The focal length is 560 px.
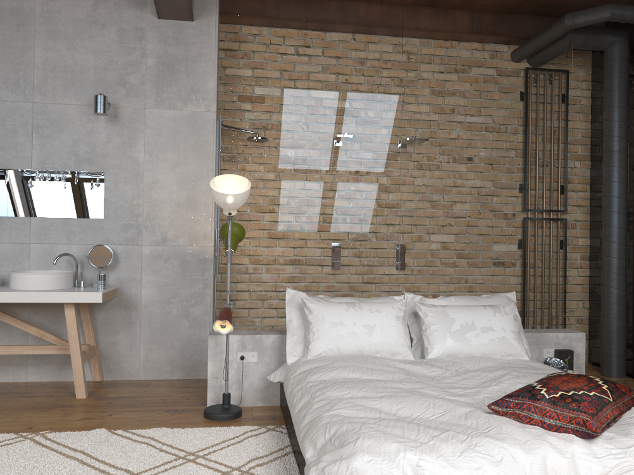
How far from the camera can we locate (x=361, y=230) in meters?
4.23

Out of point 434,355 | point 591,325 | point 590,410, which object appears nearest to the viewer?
point 590,410

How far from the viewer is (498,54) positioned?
14.5 ft

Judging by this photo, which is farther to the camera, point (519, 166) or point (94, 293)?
point (519, 166)

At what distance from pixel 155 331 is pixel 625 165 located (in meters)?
4.31

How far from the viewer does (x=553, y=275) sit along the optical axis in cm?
446

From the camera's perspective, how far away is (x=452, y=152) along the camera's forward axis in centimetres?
434

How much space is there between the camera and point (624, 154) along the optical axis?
4971 mm

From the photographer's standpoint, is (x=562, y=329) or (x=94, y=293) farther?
(x=562, y=329)

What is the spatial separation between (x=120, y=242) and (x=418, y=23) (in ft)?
9.61

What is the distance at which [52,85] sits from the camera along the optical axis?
177 inches

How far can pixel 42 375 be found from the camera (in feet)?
14.7

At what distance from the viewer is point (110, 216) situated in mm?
4564

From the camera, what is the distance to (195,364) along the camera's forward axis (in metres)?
4.65

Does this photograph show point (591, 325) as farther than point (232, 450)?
Yes

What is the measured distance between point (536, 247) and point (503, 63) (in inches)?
58.2

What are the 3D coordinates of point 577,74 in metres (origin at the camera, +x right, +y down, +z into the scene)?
(2.63, -1.65, 5.67)

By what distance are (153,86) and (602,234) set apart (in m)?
4.14

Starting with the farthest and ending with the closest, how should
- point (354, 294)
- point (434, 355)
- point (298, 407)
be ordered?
1. point (354, 294)
2. point (434, 355)
3. point (298, 407)

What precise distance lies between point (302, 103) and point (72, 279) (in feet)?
7.20

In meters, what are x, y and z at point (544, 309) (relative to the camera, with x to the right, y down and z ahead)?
(1.80, 0.57, 4.44)

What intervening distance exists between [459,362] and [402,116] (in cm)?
189

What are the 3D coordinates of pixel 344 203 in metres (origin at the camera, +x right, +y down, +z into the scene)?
(0.21, -0.26, 4.21)
